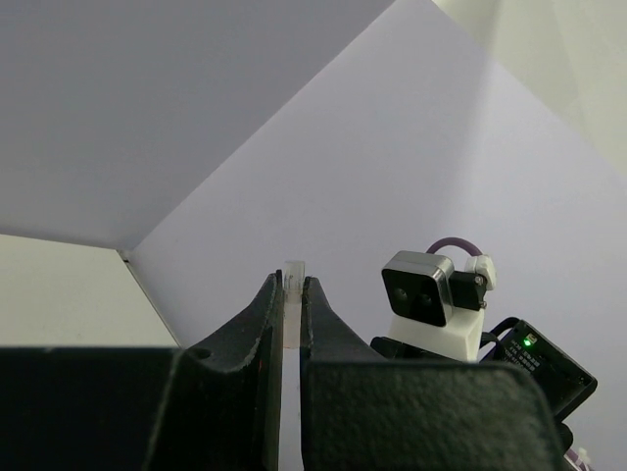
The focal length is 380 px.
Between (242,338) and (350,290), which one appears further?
(350,290)

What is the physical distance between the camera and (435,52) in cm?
80.1

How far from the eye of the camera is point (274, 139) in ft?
2.83

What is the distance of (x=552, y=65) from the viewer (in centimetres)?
76.2

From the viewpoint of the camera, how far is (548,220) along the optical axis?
70.6cm

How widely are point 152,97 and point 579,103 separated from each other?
79.1 cm

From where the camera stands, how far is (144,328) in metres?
0.73

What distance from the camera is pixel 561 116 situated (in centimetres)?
74.5

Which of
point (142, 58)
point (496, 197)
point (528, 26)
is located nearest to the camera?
point (142, 58)

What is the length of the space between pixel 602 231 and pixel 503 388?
0.82m

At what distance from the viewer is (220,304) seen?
840 millimetres

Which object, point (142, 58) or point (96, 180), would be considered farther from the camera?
point (96, 180)

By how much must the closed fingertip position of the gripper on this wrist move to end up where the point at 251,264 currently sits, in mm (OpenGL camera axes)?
(-126, -40, -686)

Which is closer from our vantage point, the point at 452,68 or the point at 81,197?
the point at 81,197

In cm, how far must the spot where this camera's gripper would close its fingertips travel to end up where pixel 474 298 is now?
13.5

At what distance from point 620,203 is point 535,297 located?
0.744 ft

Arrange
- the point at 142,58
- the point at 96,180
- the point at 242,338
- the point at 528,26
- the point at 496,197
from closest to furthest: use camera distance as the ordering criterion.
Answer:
the point at 242,338, the point at 142,58, the point at 96,180, the point at 496,197, the point at 528,26

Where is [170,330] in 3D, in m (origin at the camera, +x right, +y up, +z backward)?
(-0.301, -0.196, -0.814)

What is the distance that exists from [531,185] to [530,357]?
1.803ft

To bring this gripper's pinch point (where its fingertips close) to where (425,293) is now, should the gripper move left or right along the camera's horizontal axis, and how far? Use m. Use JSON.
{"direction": "right", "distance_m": 0.077}

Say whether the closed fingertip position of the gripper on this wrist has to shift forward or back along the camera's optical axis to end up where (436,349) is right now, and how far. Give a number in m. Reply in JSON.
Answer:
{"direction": "forward", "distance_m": 0.091}

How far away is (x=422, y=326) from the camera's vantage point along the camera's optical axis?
25.2 cm

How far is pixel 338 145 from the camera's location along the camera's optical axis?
82.5 cm

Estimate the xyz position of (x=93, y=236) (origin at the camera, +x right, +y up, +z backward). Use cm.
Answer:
(-44.7, 0.2, -77.8)

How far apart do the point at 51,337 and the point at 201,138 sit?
435 millimetres

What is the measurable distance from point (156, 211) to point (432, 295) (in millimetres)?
754

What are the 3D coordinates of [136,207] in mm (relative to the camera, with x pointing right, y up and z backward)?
(-367, 64, -798)
